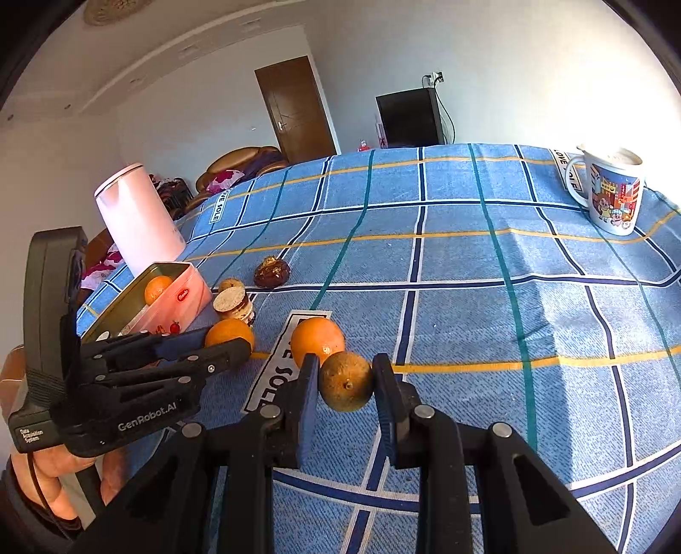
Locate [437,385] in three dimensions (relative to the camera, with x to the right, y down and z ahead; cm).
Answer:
(5.3, 5.2, 13.6)

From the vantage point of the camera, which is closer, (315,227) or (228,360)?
(228,360)

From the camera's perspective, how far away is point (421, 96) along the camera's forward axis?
1166 mm

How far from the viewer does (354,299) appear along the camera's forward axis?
0.693ft

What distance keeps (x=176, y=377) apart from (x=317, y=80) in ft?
15.39

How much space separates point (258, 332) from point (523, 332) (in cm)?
20.0

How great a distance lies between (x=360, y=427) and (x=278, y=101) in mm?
4554

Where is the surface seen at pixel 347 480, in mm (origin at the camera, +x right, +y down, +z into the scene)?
(2, 94, 108)

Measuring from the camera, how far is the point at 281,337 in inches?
7.81

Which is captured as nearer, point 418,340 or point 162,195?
point 418,340

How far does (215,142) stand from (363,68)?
262.1cm

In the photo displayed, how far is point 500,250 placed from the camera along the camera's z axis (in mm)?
206

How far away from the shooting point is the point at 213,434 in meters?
0.07

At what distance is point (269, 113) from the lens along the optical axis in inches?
131.18

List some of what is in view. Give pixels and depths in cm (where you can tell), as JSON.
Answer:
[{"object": "brownish-green round fruit", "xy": [347, 386], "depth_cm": 10.4}, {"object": "printed mug", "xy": [611, 191]}, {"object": "tin", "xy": [178, 298], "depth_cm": 23.5}, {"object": "pink kettle", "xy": [136, 213], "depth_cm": 34.7}]

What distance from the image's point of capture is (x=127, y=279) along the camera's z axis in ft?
1.41

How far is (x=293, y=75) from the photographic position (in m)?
3.05

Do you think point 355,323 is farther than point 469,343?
Yes
